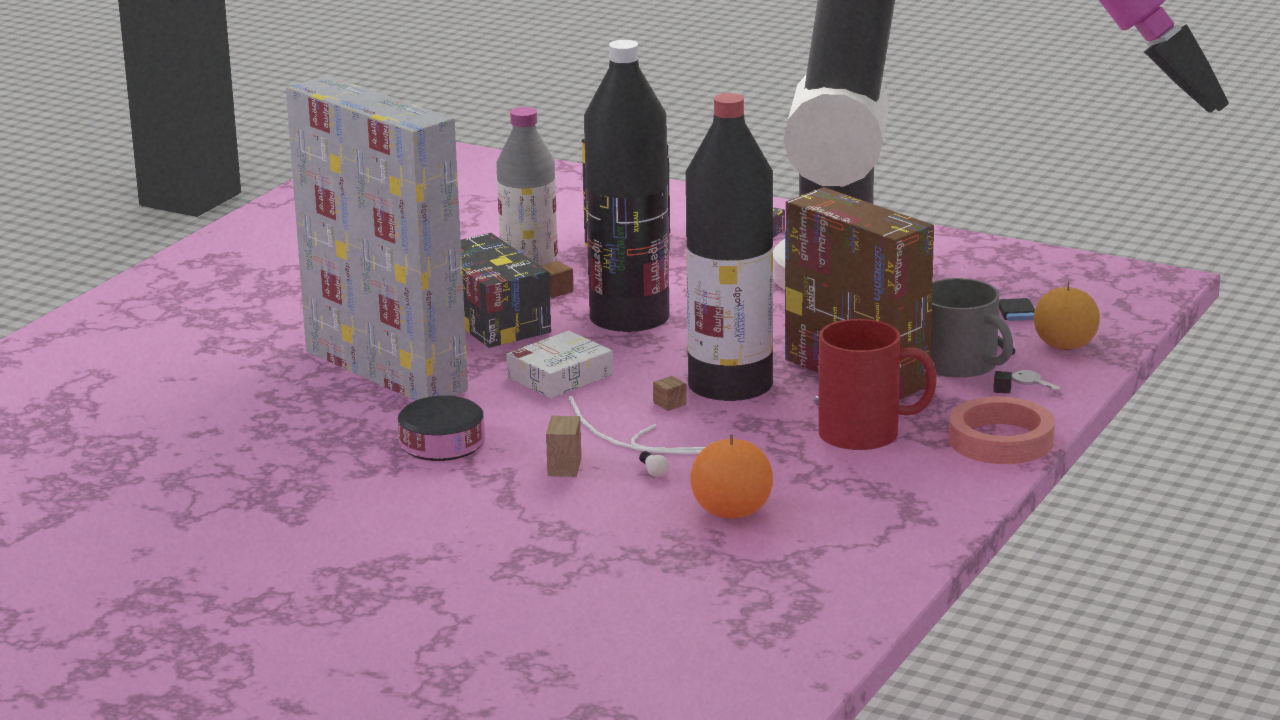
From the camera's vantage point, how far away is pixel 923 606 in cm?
237.3

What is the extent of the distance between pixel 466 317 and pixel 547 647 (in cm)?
68.1

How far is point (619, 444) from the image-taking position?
2670 mm

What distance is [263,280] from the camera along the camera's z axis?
3077 mm

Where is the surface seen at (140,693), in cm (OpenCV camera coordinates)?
(-41.9, 28.0, 226.4)

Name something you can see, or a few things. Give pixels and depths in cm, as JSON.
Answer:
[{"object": "box", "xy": [503, 292], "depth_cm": 287.7}]

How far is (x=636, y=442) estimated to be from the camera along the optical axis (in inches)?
105.49

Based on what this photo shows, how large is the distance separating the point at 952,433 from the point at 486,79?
3.77 meters

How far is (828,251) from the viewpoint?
2752 mm

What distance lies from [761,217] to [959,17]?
407.5cm

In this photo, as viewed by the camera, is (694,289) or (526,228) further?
(526,228)

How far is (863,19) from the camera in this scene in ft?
9.44

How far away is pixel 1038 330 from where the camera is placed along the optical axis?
285.0 cm

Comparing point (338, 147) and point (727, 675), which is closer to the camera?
point (727, 675)

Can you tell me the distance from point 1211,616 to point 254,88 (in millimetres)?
3039

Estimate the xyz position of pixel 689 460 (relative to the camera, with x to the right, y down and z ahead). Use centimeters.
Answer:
(4.8, 9.8, 264.1)

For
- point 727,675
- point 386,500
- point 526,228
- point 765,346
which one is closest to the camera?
point 727,675

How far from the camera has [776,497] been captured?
101.04 inches
